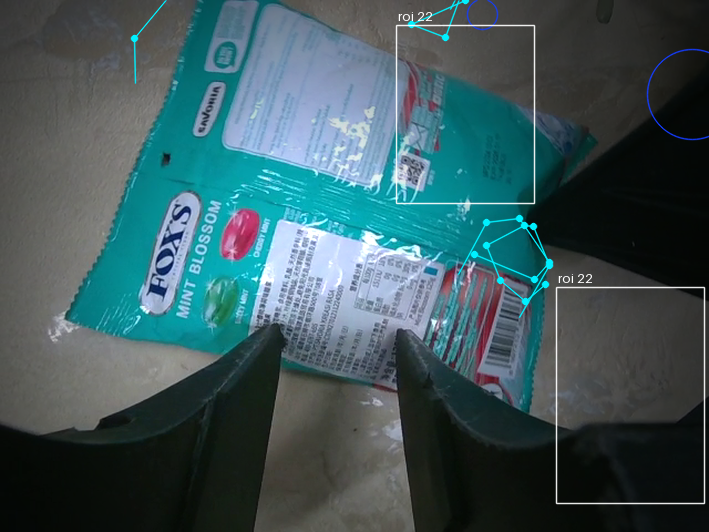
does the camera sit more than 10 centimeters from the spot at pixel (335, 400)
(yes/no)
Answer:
yes
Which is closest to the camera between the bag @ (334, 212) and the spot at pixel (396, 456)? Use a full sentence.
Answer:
Of the bag @ (334, 212) and the spot at pixel (396, 456), the camera is closer to the bag @ (334, 212).
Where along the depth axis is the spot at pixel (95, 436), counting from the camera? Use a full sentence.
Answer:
The z-distance from the camera to the spot at pixel (95, 436) is 6 centimeters.
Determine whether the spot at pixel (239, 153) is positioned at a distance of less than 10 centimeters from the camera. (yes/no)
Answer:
no
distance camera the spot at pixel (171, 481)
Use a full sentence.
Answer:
From the look of it, the spot at pixel (171, 481) is 6 centimeters from the camera.
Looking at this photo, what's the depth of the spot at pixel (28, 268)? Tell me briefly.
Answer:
The depth of the spot at pixel (28, 268) is 15 centimeters.
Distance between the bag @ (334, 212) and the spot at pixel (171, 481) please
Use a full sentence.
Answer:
The distance separating the bag @ (334, 212) and the spot at pixel (171, 481) is roughly 10 centimeters.
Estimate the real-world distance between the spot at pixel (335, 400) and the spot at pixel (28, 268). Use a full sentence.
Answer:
The segment joining the spot at pixel (335, 400) and the spot at pixel (28, 268) has a length of 12 centimeters.
